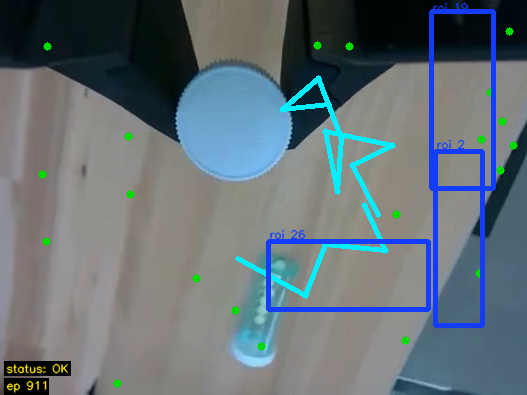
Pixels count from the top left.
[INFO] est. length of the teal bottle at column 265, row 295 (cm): 7
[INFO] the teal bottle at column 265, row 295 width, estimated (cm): 2
